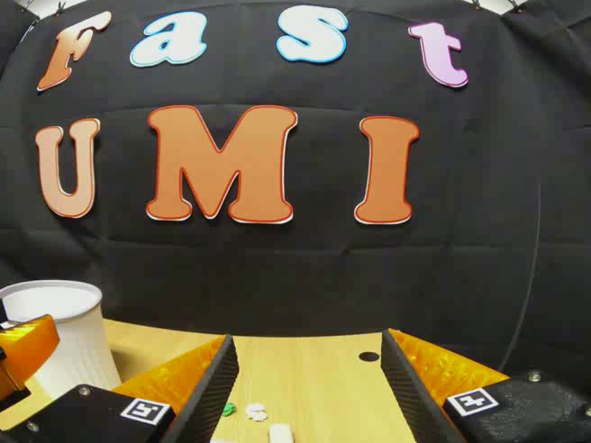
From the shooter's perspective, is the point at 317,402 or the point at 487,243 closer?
the point at 317,402

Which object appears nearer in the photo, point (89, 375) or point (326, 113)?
point (89, 375)

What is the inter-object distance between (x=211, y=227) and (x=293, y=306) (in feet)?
0.993

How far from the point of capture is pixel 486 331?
0.646 metres

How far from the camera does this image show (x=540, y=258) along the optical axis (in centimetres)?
57.6

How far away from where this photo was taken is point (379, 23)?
603 mm

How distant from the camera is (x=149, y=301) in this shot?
0.665 metres

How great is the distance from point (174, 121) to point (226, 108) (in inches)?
4.89

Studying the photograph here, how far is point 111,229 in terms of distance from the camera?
607 millimetres

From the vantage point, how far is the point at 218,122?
59.4cm

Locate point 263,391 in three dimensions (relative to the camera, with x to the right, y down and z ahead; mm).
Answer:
(-64, 387, 482)

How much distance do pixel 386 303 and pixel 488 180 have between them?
496 mm

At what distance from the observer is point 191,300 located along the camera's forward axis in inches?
26.47

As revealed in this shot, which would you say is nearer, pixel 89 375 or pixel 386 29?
pixel 89 375

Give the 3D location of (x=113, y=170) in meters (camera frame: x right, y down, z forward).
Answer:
(-0.431, -0.133, 0.575)

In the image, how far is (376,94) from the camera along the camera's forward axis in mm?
634

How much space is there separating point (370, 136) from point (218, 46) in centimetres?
46.0
